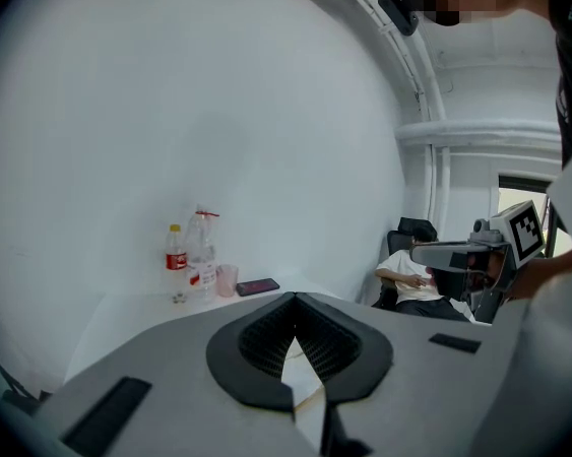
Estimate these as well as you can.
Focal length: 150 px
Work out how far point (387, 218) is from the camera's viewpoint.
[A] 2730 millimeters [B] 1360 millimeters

B

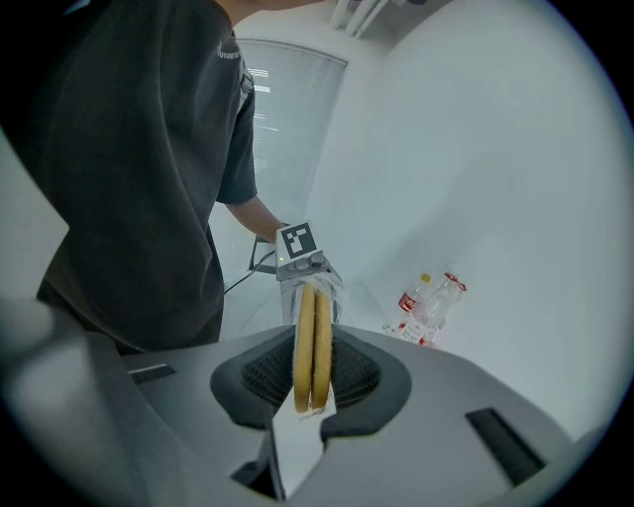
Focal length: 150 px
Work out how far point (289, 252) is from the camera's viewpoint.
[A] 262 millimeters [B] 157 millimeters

A

